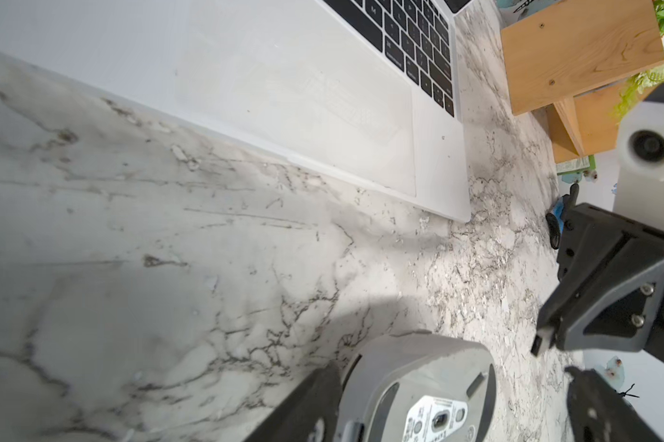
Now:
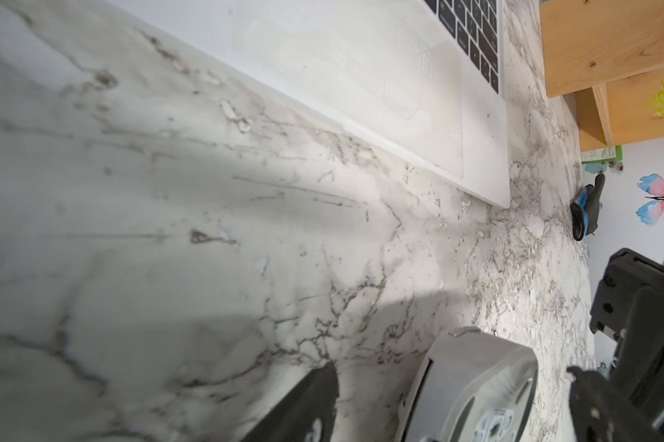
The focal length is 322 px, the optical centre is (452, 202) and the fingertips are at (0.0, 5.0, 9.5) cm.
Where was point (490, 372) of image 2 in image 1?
[419, 361]
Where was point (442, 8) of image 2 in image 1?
[389, 47]
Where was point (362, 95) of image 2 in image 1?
[306, 130]
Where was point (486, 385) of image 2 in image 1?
[414, 372]
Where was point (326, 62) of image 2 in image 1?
[271, 105]
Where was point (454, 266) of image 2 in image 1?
[413, 278]
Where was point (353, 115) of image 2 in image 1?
[297, 148]
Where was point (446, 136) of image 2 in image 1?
[396, 159]
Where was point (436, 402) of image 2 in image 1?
[361, 390]
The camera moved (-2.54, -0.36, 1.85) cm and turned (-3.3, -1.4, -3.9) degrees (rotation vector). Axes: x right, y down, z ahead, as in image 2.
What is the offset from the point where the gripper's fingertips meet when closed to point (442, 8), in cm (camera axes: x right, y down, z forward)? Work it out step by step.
Match in image 1: (389, 47)
Lens distortion: small
Without the rotation = (389, 47) rotated by (3.3, 1.4, 3.9) degrees = (407, 20)
Disparity in x = 407 - 442 = -35 px
Pixels from centre = 407 - 452 = -45 px
Depth = (focal length × move right - pixels from centre × move ahead) / disparity = (322 × (-2.54) - (-45) × 1.85) / (-35) = (-817.88 - (-83.25)) / (-35) = -734.63 / (-35) = 21.0 cm
Right of the camera ≈ -0.7 cm
Down from the camera ≈ -11.9 cm
Offset = (right, down, depth) - fingertips = (-0.7, -11.9, 21.0) - (0.0, 5.0, 9.5) = (-0.7, -16.9, 11.5) cm
Would the fingertips close on that exact spot? no
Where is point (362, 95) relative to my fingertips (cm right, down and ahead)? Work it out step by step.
Match in image 1: (306, 130)
Lens distortion: small
Without the rotation = (306, 130) rotated by (3.3, 1.4, 3.9) degrees = (319, 102)
Disparity in x = 319 - 362 = -43 px
Pixels from centre = 319 - 452 = -133 px
Depth = (focal length × move right - pixels from centre × move ahead) / disparity = (322 × (-2.54) - (-133) × 1.85) / (-43) = (-817.88 - (-246.05)) / (-43) = -571.83 / (-43) = 13.3 cm
Right of the camera ≈ -3.8 cm
Down from the camera ≈ -4.1 cm
Offset = (right, down, depth) - fingertips = (-3.8, -4.1, 13.3) - (0.0, 5.0, 9.5) = (-3.8, -9.1, 3.8) cm
Would the fingertips close on that exact spot? no
